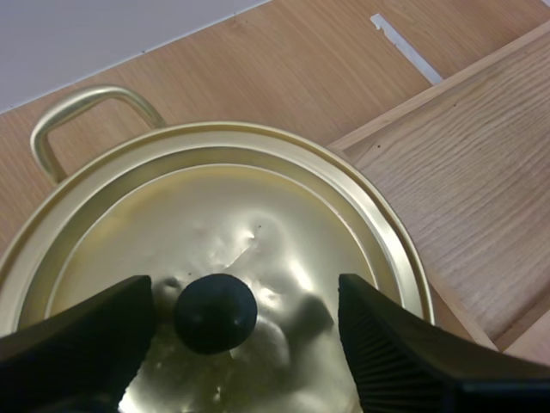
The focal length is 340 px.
By my estimate, the surface at [349, 58] is 27.1 centimetres from the camera.
From the viewpoint of this photo, the black lid knob near [216, 313] is 11.9 centimetres away.
Taking depth into account, the black lid knob near [216, 313] and the surface at [143, 395] are 3.9 centimetres apart.
Between the surface at [385, 110] and the surface at [15, 357], the one lying at greater depth is the surface at [385, 110].
Measured from the camera, the surface at [181, 184] is 14.8 centimetres away.
From the camera's viewpoint, the farther of the surface at [412, 199] and the surface at [198, 173] is the surface at [412, 199].
The camera's distance to the surface at [143, 395] comes out to 11.8 centimetres.
